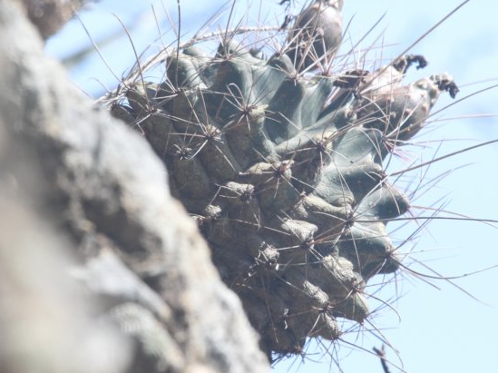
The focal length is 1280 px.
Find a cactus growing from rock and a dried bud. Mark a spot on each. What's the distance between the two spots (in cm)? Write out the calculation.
Cactus growing from rock: pixel (288, 167), depth ≈ 35.1 cm
Dried bud: pixel (317, 32), depth ≈ 38.4 cm
Gap in the image plane ≈ 4.1 cm
Depth gap = 38.4 - 35.1 = 3.3 cm
Total distance = √(gap in the image plane² + depth gap²) = √(4.1² + 3.3²) = 5.3 cm
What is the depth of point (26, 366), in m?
0.198
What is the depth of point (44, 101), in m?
0.237
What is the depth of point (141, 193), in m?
0.246
